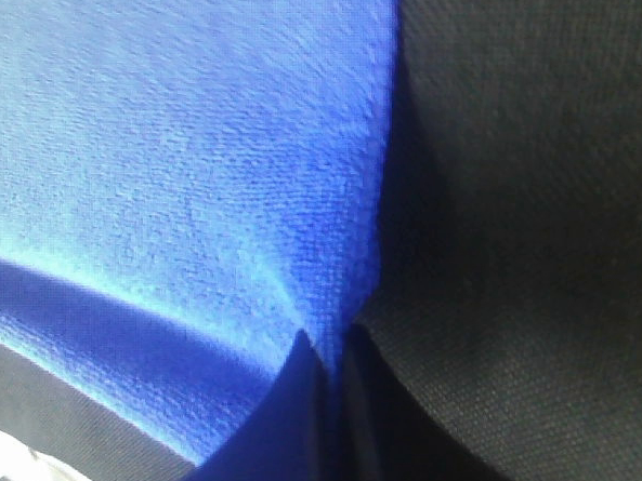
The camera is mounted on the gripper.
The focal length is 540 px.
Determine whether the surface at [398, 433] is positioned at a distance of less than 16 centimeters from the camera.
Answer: yes
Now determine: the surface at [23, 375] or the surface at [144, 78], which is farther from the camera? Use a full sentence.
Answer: Ranking the surface at [23, 375] and the surface at [144, 78] by depth, the farther comes out as the surface at [23, 375].
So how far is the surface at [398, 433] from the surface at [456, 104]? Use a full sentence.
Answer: A straight line from the surface at [398, 433] to the surface at [456, 104] would be 7 centimeters long.
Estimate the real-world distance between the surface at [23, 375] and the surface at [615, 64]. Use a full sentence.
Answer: Going straight from the surface at [23, 375] to the surface at [615, 64] covers 29 centimeters.
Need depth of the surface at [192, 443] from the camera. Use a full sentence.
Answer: The surface at [192, 443] has a depth from the camera of 15 centimeters.
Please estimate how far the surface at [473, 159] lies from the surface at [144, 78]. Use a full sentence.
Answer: The surface at [473, 159] and the surface at [144, 78] are 10 centimeters apart.
